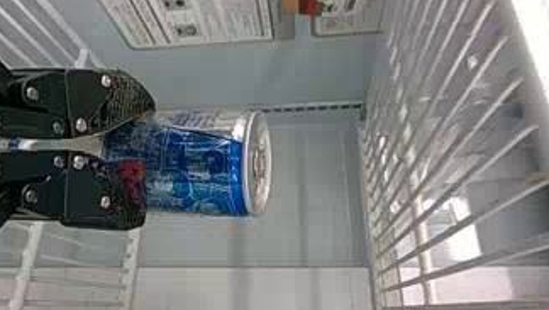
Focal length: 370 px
I'm checking: the spot at pixel (238, 268) further than 23 centimeters from the camera? Answer yes or no.

Yes

How far does the spot at pixel (517, 178) lie from the point of view of this shot? A rough figure will do.

Around 42 centimeters

Is the spot at pixel (163, 155) in front of the spot at pixel (354, 261), as seen from the camera? Answer yes or no.

Yes

how far between the spot at pixel (517, 178) and the spot at pixel (205, 83)
A rough figure will do.

Around 37 centimeters

depth from camera for the spot at pixel (204, 231)
A rough figure will do.

Around 45 centimeters

Does the spot at pixel (319, 156) sit beyond the 60 centimeters mark from the camera? Answer yes or no.

No

Estimate the distance between the camera and the spot at pixel (205, 83). A rough figure will do.

Around 42 centimeters

